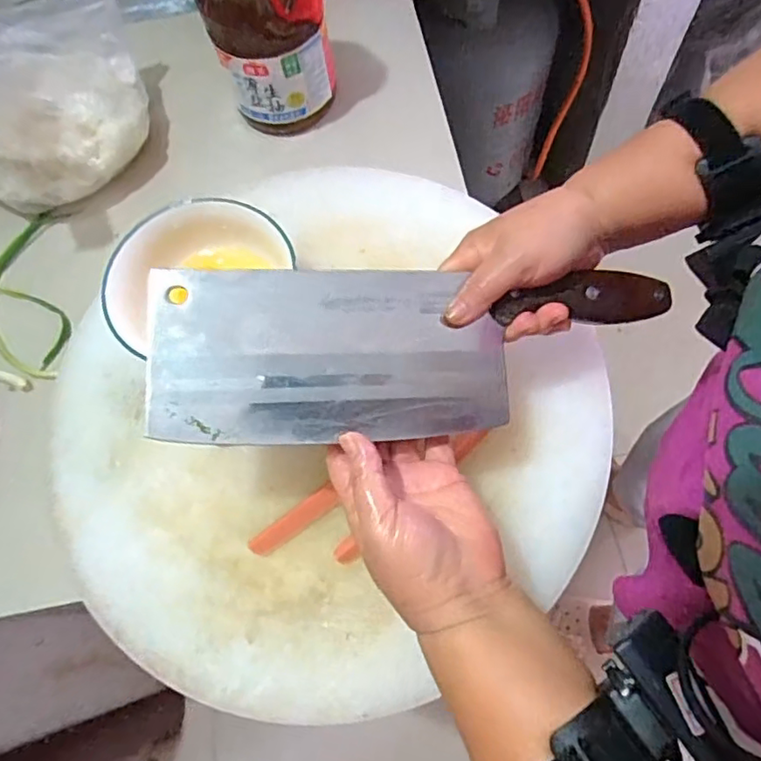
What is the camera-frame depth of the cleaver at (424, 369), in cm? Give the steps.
Edge pixels: (147, 309), (667, 309)
Physical size parallel to the image plane ≈ 30.4 cm
Size in pixels = 667 − 147 = 520 px
Focal length ≈ 580 px
Distance from the camera = focal length × physical size ÷ size in pixels = 580 × 30.4 ÷ 520 = 33.9 cm
